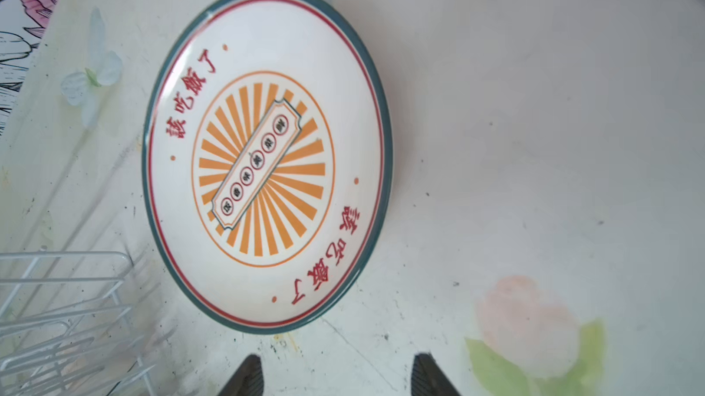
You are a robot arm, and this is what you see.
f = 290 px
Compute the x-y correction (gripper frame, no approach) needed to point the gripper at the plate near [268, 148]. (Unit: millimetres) left 43; up 32
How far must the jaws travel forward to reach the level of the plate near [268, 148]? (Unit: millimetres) 126
